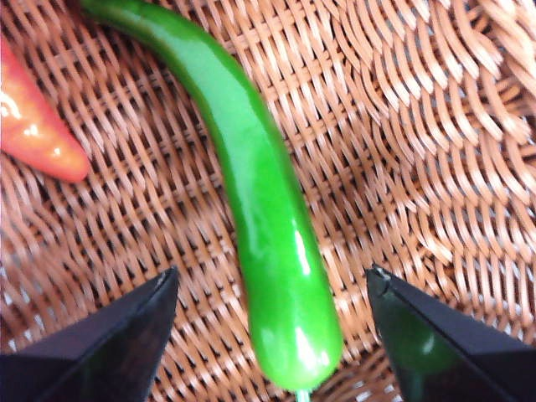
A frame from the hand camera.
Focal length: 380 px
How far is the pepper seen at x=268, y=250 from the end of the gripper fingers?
approx 1.2 cm

